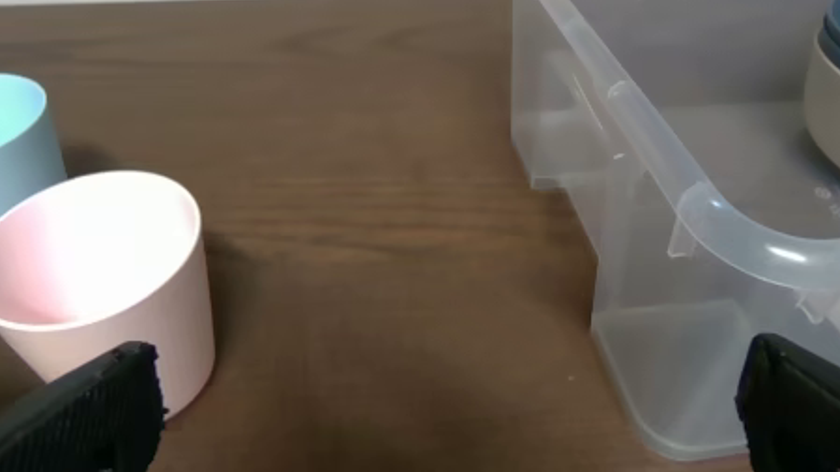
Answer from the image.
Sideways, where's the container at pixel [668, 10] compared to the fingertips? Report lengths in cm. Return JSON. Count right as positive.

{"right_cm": 14.5}

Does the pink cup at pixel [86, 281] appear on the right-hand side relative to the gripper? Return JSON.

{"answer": false}

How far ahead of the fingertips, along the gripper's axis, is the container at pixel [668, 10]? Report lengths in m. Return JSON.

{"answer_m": 0.311}

